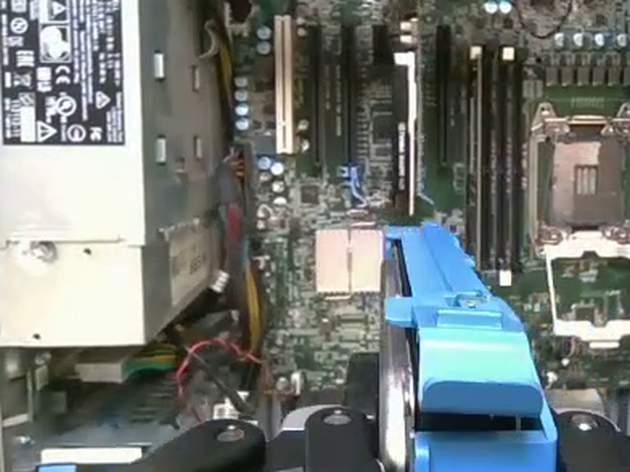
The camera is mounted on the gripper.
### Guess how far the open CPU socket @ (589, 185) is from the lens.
Estimated at 15.6 in.

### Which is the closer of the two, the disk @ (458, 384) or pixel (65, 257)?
The closer one is the disk @ (458, 384).

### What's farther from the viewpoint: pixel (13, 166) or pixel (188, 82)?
The farther one is pixel (188, 82).

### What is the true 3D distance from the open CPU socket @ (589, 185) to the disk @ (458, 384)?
Just about 13.3 in.

